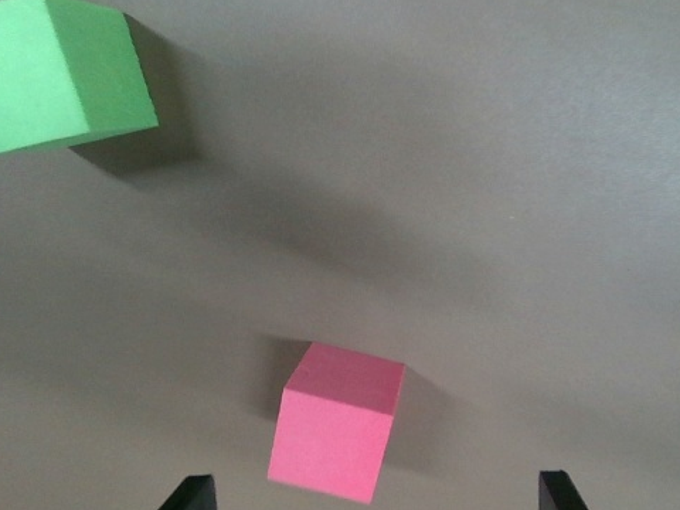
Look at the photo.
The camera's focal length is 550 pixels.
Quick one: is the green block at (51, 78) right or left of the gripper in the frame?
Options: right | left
left

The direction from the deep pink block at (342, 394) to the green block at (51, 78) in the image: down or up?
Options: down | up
up

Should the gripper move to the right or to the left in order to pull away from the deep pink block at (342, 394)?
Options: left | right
right

